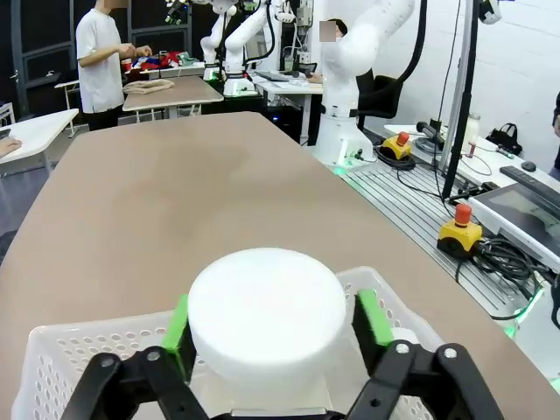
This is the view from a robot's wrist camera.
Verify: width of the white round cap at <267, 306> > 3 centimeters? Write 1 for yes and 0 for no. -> 1
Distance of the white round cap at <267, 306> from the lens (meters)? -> 0.108
